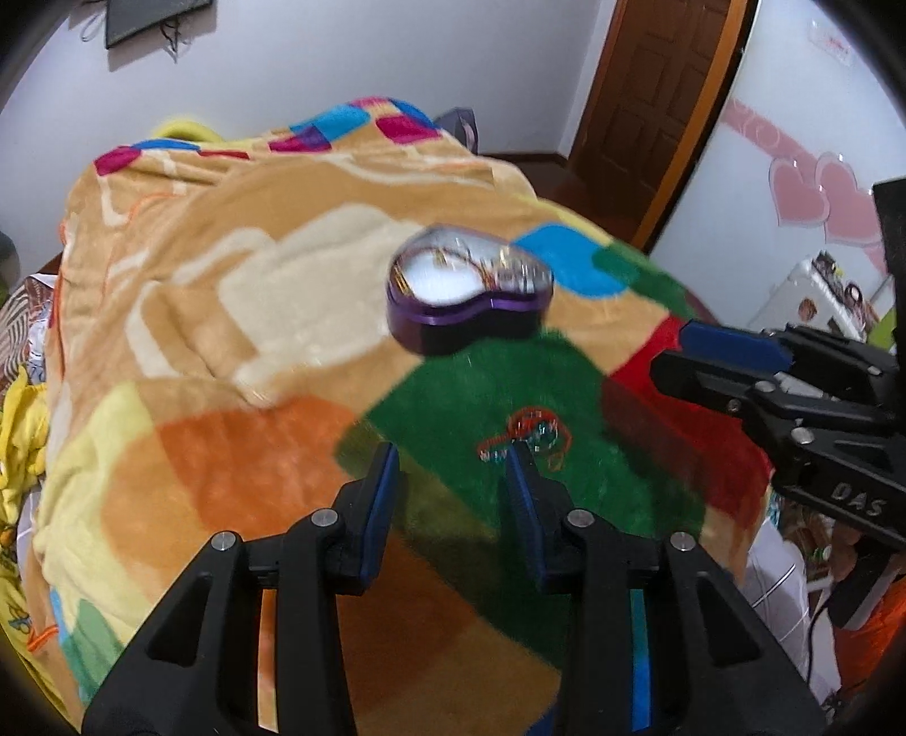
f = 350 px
width check, the purple heart-shaped jewelry box at (x=467, y=269) vs 4 centimetres: is it wider
Answer:
yes
Based on this photo, what's the distance between the colourful blanket at (x=227, y=374) and the purple heart-shaped jewelry box at (x=467, y=269) in centimetres? Write numbers in words.
Answer:
sixteen centimetres
Can you tell how far the colourful blanket at (x=227, y=374) is from the camera in centimetres? Write numbers in words.
Answer:
seventeen centimetres
How far away does the purple heart-shaped jewelry box at (x=467, y=269) sit from the point where this was shot in centimetres? Write numbers in words.
Answer:
twenty-two centimetres
